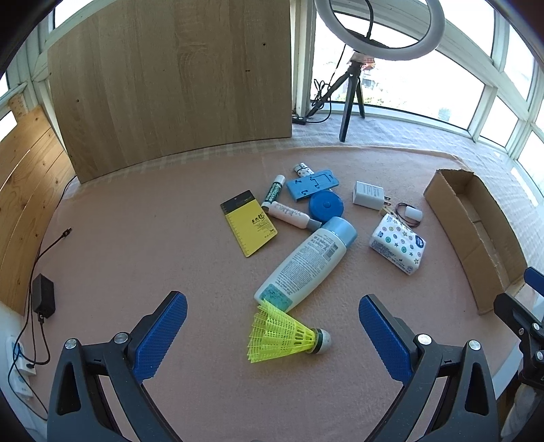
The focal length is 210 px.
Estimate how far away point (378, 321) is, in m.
0.08
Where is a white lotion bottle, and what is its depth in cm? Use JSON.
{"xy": [302, 261], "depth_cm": 22.5}
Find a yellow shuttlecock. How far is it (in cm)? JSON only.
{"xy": [285, 336], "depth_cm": 16.4}
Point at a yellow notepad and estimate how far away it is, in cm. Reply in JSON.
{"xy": [248, 223], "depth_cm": 28.1}
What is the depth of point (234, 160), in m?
0.37
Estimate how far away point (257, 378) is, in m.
0.18
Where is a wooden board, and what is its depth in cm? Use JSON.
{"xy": [177, 78], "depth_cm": 28.4}
